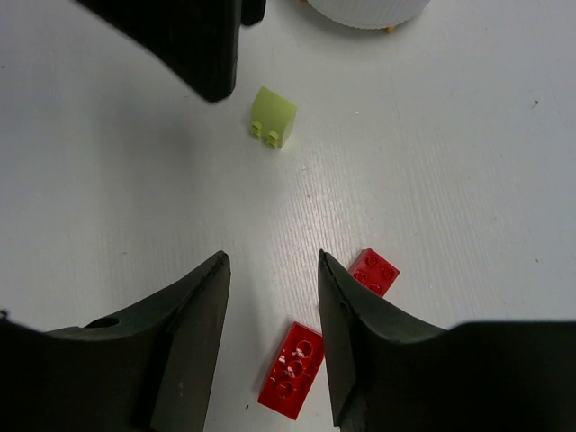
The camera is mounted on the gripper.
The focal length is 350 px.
The depth at the lime brick at pixel column 273, row 117 is 0.273m.
Of the long red brick at pixel column 292, row 369 and the spot at column 183, row 145, nearest the camera position is the long red brick at pixel column 292, row 369.
The distance from the camera to the small red brick at pixel column 374, row 273 is 0.280m.
In camera coordinates, the spot at column 148, row 105 has a depth of 0.307m.
In the real scene, the spot at column 318, row 341 and the long red brick at pixel column 292, row 369 are separated by 0.028m, point to point.
From the viewpoint of this photo, the spot at column 175, row 68 is 0.127m away.
In camera coordinates, the spot at column 388, row 48 has a depth of 0.334m.
